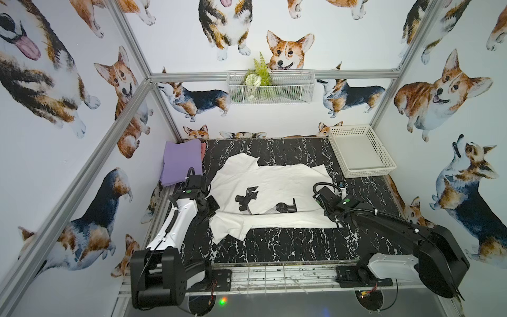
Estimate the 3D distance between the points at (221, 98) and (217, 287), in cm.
86.3
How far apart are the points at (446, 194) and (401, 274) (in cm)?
41.3
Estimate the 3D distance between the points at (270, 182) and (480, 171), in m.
0.784
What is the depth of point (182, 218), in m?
0.518
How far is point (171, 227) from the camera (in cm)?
48.1
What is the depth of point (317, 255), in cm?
81.2
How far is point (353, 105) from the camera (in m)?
1.113
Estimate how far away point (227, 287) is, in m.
0.739
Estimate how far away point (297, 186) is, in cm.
102.9
